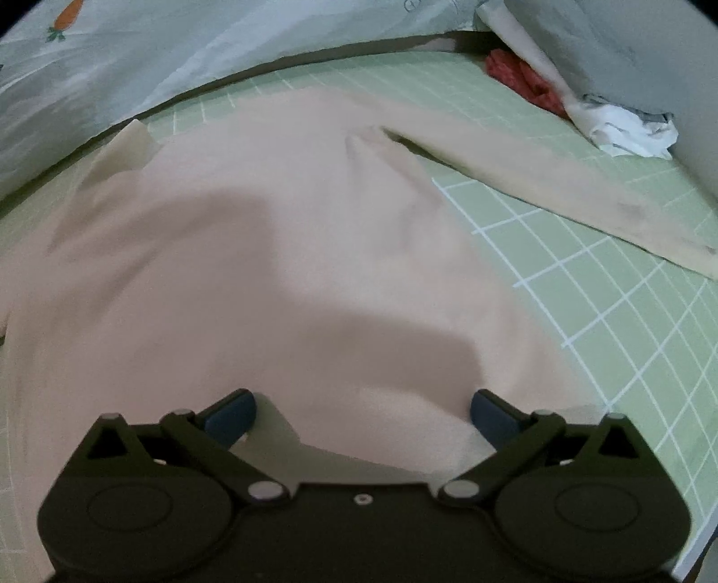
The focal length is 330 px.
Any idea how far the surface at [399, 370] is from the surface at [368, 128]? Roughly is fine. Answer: 23cm.
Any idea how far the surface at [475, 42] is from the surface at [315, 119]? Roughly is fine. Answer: 43cm.
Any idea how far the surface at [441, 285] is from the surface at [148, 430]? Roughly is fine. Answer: 16cm.
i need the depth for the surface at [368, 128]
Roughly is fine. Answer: 28cm.
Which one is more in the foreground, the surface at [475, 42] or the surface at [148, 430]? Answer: The surface at [148, 430].
